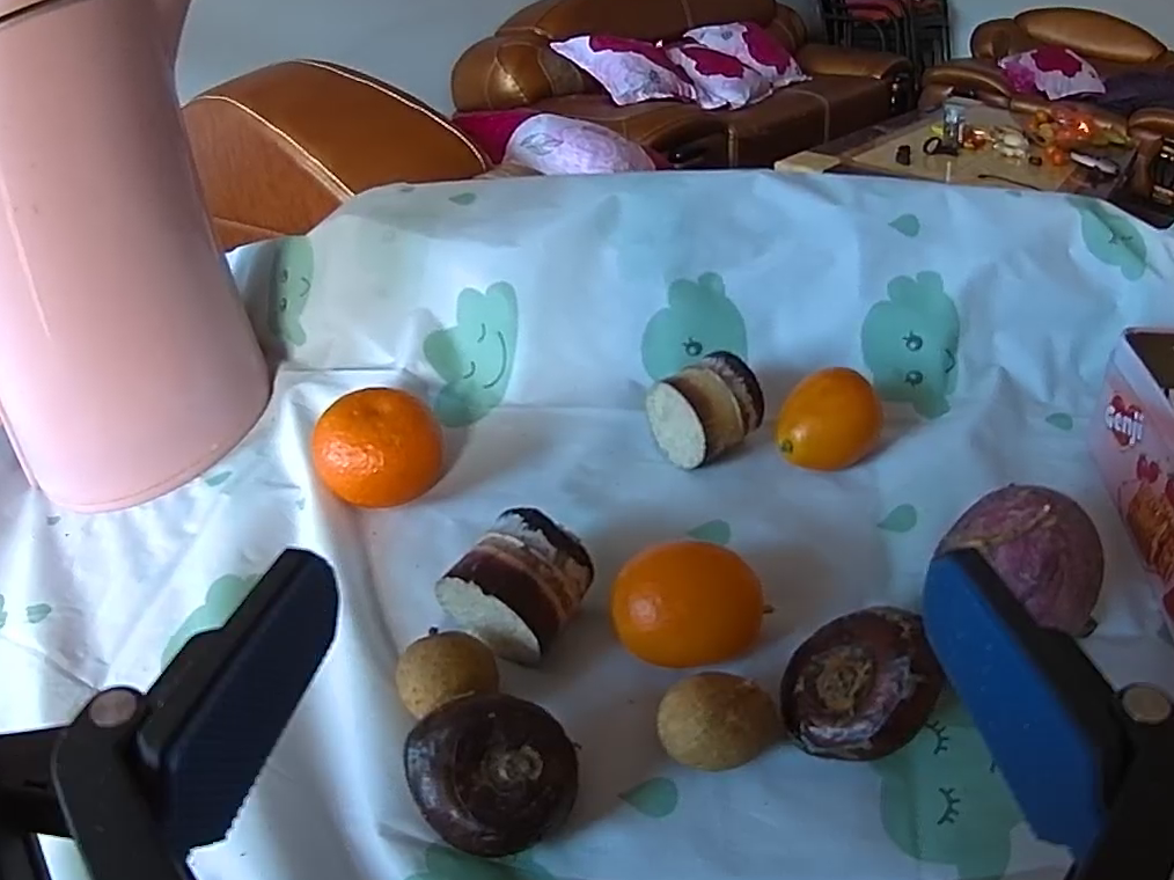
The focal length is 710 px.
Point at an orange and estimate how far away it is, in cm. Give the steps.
Position in the image: (683, 603)
Edges: (611, 618), (761, 588)
Size in pixels = √((761 − 611)² + (618 − 588)²) = 153 px
Actual size ≈ 3.9 cm
Depth = focal length × actual size ÷ size in pixels = 710 × 3.9 ÷ 153 = 18.1 cm
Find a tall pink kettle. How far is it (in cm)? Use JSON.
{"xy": [117, 358], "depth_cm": 22.8}
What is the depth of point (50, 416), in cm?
21.9
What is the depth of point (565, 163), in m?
1.281
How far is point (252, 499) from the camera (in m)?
0.236
